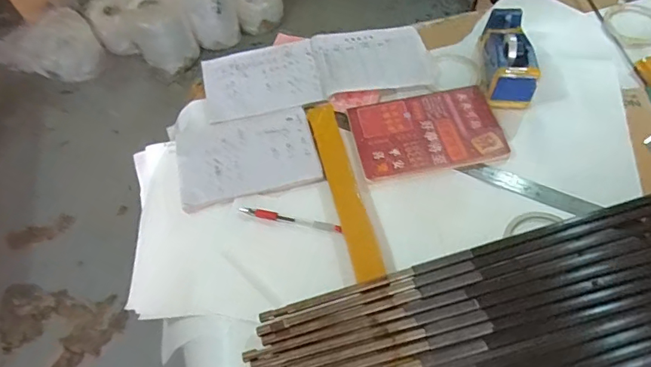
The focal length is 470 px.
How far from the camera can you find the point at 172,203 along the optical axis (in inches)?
25.24

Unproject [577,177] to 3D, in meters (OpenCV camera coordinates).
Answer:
(0.331, -0.007, 0.612)

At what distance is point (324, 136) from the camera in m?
0.670

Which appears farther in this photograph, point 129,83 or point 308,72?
point 129,83

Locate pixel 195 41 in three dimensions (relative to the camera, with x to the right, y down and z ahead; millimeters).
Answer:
(-611, -664, 2185)

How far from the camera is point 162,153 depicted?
693mm

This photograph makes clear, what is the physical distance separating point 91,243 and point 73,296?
0.605 feet

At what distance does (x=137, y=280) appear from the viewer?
66.2cm

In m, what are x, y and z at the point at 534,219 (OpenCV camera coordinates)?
(0.257, 0.044, 0.574)

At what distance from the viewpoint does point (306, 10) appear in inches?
105.71

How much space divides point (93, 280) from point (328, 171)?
131.8 centimetres

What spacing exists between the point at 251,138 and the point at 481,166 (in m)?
0.325

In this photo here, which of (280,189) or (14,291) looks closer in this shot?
(280,189)

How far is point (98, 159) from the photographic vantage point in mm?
1726

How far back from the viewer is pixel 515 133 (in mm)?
664

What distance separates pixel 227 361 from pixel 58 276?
1.404m

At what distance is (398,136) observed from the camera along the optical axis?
665mm

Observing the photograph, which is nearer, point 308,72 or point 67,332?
point 308,72

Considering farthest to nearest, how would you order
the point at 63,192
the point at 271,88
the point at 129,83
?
the point at 129,83
the point at 63,192
the point at 271,88

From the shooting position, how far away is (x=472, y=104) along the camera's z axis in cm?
68.5

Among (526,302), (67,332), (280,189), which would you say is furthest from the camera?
(67,332)

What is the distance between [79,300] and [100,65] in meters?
1.121

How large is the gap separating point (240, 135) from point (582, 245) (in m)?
0.467
